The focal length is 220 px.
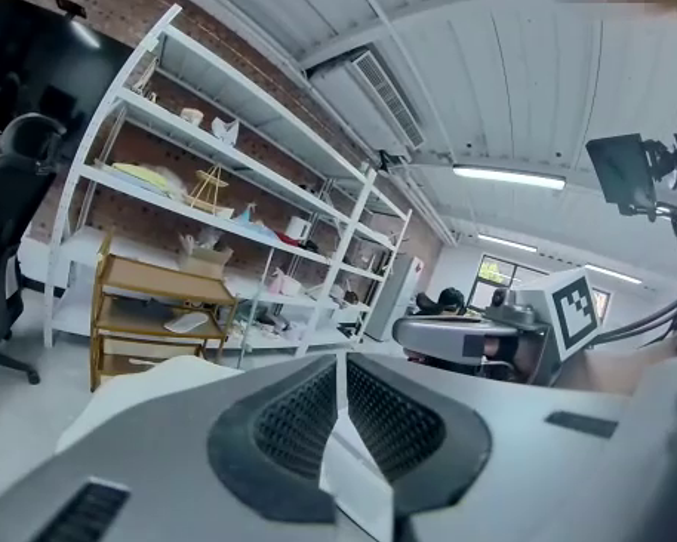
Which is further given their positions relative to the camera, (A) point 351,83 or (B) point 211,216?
(A) point 351,83

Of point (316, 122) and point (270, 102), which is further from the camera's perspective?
point (316, 122)

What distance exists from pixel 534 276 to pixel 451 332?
6.186m

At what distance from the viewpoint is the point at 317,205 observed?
5.632ft

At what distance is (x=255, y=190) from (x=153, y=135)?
970mm

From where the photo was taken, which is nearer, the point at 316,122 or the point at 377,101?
the point at 377,101

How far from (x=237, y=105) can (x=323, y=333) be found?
2339 mm

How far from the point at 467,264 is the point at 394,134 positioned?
14.405 ft

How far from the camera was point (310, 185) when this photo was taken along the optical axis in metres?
2.301

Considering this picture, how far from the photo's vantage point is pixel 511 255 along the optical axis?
4779mm

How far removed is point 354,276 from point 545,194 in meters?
2.952

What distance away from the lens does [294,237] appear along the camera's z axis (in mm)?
1975

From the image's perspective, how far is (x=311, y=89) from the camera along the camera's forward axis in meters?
1.779

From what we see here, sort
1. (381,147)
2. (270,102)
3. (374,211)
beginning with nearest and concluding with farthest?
(270,102), (381,147), (374,211)

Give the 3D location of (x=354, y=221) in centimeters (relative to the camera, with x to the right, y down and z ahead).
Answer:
(15.2, -45.8, 204.2)

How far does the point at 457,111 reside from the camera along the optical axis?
176.7cm

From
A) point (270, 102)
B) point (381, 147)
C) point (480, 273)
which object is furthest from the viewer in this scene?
point (480, 273)

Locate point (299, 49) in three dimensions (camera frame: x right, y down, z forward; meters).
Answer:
(-0.398, -2.211, 1.622)

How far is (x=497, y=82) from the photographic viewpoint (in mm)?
1219

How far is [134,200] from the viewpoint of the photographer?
1.288 m

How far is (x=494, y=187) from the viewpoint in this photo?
2.741 m

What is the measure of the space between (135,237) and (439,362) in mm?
2055

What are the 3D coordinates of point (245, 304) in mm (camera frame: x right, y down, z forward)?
(-878, 326, 2046)
